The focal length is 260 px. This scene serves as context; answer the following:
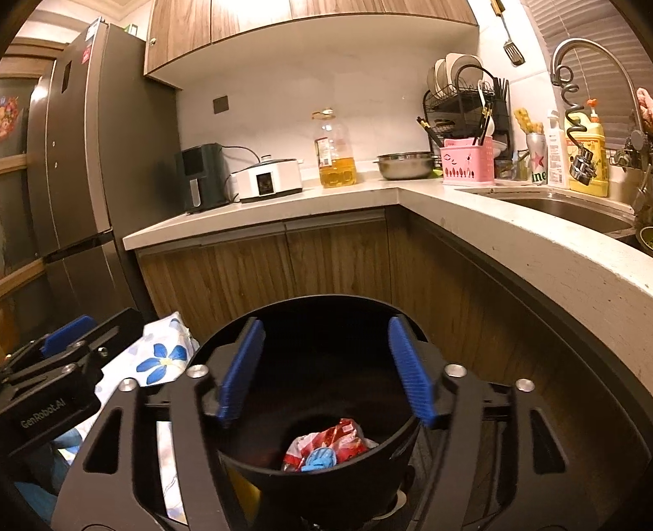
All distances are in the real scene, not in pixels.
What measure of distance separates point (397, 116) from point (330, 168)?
0.500 meters

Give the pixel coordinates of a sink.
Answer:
(560,207)

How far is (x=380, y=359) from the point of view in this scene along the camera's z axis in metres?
0.295

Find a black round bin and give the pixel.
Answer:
(329, 487)

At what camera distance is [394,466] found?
0.148 meters

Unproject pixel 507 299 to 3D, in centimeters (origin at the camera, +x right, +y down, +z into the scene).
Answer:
(22.5, 4.3, 25.8)

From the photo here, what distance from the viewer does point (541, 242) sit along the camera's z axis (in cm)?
15.6

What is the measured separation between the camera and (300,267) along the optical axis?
2.534 ft

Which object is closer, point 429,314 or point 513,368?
point 513,368

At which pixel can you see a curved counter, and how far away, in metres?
(518, 243), 0.190 metres

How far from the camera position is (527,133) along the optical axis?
55.5 cm

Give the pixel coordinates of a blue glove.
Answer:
(319, 458)

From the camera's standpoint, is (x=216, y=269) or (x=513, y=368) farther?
(x=216, y=269)

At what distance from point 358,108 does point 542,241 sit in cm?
119.3

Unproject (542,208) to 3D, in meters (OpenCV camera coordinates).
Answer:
(0.586, -0.150, 0.496)

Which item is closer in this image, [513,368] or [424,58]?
[513,368]

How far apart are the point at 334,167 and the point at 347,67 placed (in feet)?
1.993

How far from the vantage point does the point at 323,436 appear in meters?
0.333

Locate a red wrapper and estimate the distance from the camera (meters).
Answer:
(342, 443), 0.322 meters

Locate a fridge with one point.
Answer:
(78, 180)

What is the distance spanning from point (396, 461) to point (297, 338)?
20.4 cm

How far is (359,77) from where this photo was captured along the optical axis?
1021 millimetres

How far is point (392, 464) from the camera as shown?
14.4cm
